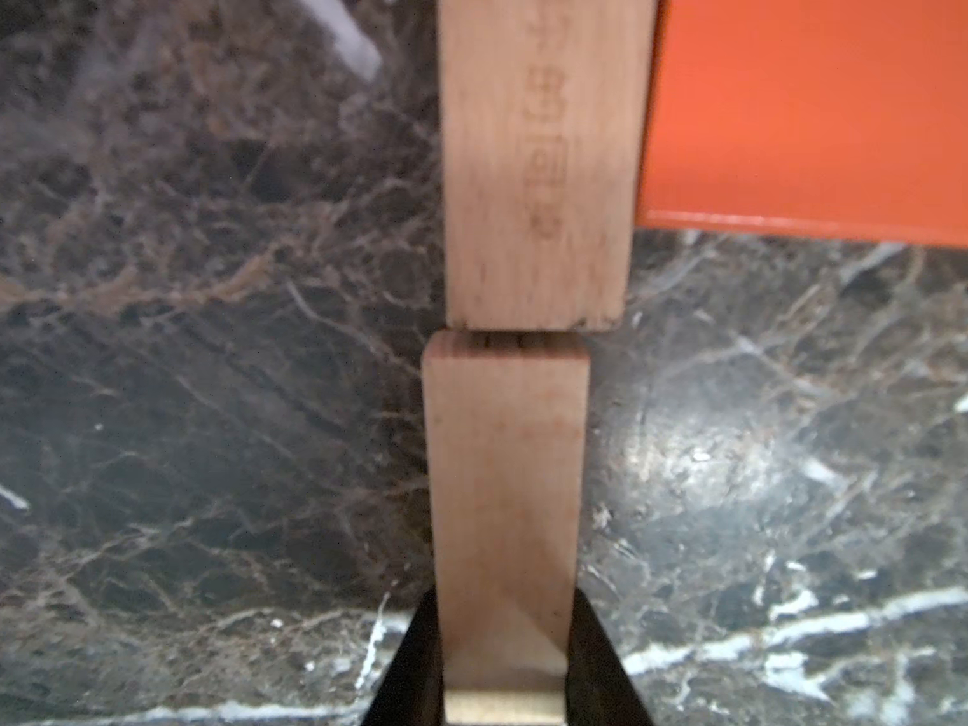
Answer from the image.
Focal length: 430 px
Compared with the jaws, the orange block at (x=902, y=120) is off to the right.
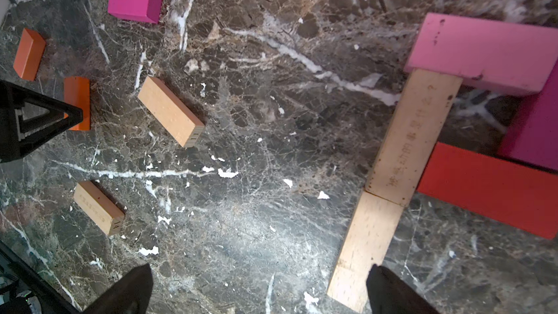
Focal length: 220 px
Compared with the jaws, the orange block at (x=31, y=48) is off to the left.
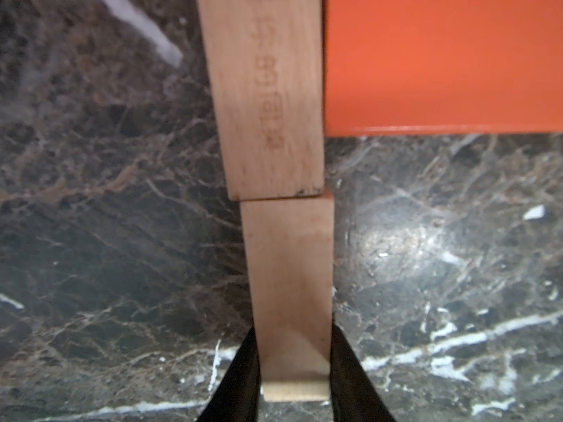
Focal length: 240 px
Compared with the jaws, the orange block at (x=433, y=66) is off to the right.
